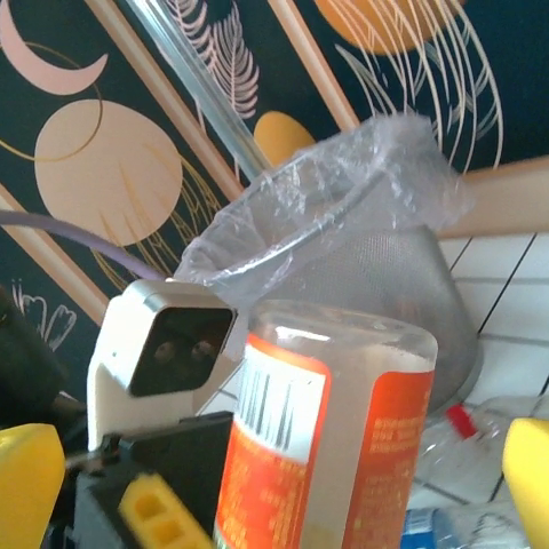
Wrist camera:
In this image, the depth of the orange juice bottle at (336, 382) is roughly 0.12 m.
